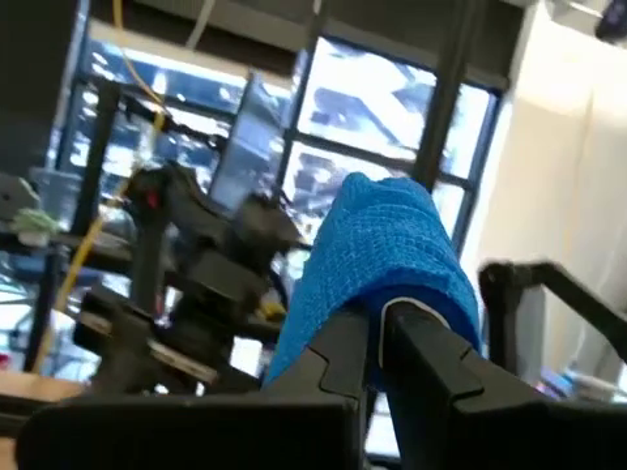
> closer one? point (x=477, y=216) / point (x=230, y=351)
Tell me briefly.
Point (x=230, y=351) is closest.
> Let me know whether point (x=81, y=148) is farther from the camera than 2 metres. Yes or no?
yes
> How far away does point (x=365, y=124) sit from the point where this was shot? Tell me briefly.
Looks like 3.38 metres.
